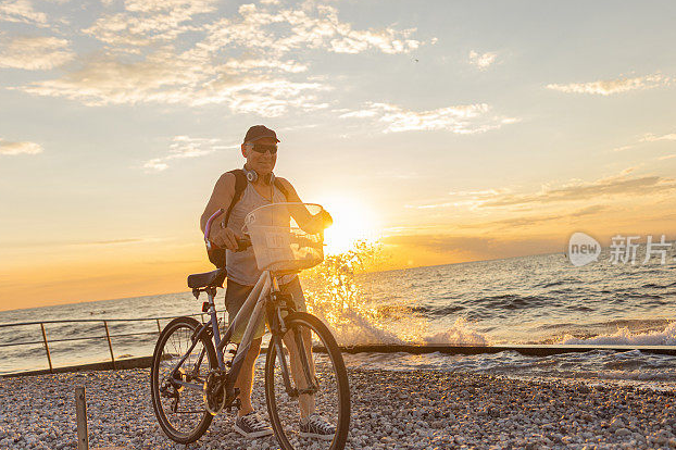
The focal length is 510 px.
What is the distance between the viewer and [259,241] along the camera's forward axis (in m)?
3.52

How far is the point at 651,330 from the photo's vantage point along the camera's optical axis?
1357 cm

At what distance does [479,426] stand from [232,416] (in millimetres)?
2556

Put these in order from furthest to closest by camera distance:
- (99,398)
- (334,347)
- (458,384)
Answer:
(99,398) > (458,384) > (334,347)

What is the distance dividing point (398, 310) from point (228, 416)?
82.6 ft

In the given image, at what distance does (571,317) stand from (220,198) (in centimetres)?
1852

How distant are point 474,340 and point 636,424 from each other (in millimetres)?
10188

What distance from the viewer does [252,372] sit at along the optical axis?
175 inches

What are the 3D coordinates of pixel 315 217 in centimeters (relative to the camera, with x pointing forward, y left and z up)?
(370, 16, 5)

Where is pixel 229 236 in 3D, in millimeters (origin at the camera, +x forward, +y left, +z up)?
(3688, 764, -87)

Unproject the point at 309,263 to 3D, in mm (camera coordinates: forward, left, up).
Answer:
(3544, 195, -272)

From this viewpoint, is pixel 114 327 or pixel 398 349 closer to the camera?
pixel 398 349

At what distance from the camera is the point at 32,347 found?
3996 centimetres

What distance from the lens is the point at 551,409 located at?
452cm

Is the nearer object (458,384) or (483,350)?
(458,384)

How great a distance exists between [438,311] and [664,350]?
2034 cm

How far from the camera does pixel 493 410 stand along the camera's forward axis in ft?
15.2

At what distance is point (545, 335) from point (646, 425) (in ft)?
41.5

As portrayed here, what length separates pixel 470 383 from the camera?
6051 millimetres

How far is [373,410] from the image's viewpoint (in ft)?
16.7

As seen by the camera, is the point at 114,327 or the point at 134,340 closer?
the point at 134,340

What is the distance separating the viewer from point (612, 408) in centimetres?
438

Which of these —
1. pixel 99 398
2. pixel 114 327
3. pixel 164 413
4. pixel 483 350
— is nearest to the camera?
pixel 164 413
